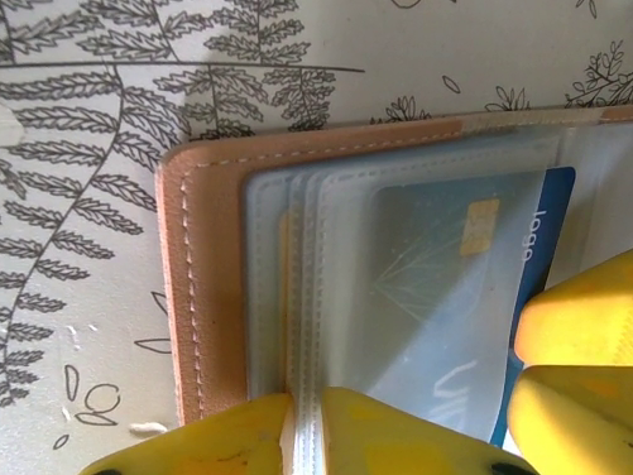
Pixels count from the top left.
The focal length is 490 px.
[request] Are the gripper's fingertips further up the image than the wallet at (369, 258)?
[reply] Nope.
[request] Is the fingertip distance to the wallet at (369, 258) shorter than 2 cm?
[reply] nope
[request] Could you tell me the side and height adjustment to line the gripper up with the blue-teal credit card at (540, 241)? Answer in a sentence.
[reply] Shift it 5.5 cm right and 2.1 cm up.
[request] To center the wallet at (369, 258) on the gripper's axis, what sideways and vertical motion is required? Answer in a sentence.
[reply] The in-plane displacement from the gripper axis to the wallet at (369, 258) amounts to 1.2 cm right and 2.7 cm up.
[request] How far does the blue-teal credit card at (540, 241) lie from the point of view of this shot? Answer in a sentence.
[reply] The blue-teal credit card at (540, 241) sits about 11.3 cm away.
